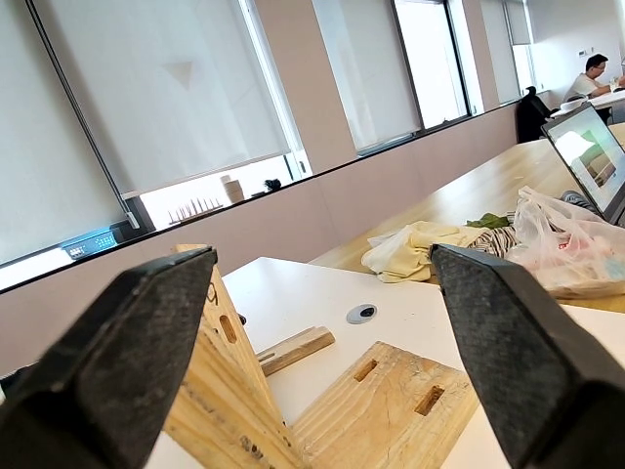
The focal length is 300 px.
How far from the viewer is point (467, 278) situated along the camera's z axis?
80 millimetres

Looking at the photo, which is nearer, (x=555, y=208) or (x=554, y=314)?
(x=554, y=314)

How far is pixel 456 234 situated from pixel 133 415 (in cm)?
64.2

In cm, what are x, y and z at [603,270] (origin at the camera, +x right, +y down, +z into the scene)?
(38.9, 3.5, 40.2)

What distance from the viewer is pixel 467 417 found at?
27.3 centimetres

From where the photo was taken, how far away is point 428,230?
0.643 m

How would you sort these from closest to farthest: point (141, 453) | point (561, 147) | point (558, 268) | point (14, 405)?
point (14, 405) < point (141, 453) < point (558, 268) < point (561, 147)

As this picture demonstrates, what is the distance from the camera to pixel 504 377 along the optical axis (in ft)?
0.214

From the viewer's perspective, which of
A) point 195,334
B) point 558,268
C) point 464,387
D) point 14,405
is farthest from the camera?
point 558,268

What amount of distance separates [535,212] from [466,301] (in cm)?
51.3

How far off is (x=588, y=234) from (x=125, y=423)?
0.589 metres

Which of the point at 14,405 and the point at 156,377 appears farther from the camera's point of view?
the point at 156,377

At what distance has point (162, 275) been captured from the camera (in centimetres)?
7.2

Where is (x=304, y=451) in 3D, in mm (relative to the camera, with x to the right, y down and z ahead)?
(-14, 198, 284)

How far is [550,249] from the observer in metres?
0.440

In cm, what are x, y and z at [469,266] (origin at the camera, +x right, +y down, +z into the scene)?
(4.0, 0.6, 7.9)

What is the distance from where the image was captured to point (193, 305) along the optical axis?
0.276ft

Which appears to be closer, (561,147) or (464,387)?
(464,387)

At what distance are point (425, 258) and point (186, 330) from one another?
0.579 metres

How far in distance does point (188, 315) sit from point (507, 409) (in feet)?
0.264

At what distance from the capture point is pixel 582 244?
431 millimetres

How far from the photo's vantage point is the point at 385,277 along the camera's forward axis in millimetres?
625

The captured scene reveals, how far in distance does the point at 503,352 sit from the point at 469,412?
0.877 feet
